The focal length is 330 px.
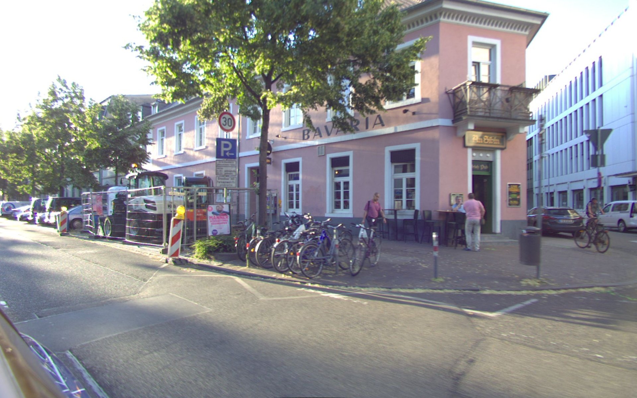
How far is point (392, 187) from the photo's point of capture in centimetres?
1311

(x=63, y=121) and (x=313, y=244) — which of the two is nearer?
(x=313, y=244)

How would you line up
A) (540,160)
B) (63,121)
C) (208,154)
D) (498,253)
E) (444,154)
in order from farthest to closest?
(63,121), (208,154), (444,154), (498,253), (540,160)

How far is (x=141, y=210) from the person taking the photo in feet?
41.8

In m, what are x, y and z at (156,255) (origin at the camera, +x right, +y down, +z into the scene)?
(-4.81, 1.71, 10.14)

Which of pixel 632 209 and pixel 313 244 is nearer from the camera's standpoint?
pixel 313 244

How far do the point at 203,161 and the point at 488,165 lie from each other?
55.8 feet

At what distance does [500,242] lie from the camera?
11774mm

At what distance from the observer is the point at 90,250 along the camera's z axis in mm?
11170

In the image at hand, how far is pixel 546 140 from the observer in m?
6.55

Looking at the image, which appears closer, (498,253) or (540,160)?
(540,160)

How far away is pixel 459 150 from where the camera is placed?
39.0 ft

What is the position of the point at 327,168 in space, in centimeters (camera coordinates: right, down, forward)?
(66, -130, 1503)

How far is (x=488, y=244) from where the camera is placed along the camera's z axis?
38.0 feet

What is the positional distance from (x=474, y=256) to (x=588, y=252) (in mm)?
4527

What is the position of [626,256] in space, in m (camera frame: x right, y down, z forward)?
(9.69, 1.76, 10.26)

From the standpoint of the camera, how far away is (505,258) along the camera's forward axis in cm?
926

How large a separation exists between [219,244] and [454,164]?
333 inches

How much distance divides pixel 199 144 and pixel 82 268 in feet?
53.9

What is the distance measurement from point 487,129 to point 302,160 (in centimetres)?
800

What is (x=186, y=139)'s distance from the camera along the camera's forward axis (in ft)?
78.3

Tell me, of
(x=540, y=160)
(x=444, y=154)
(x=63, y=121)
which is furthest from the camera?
(x=63, y=121)

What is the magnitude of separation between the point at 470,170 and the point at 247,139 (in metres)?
12.0
